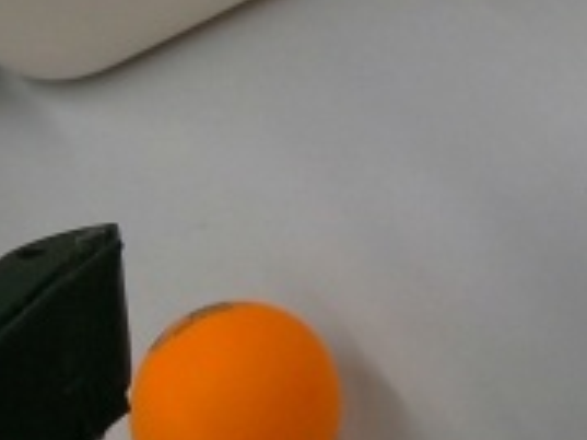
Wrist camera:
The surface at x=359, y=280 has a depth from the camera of 17.9 cm.
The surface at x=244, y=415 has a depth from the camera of 12.9 cm.
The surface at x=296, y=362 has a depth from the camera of 13.4 cm.
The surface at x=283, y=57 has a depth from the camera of 23.4 cm.
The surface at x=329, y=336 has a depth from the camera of 17.2 cm.
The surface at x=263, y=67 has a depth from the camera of 23.3 cm.
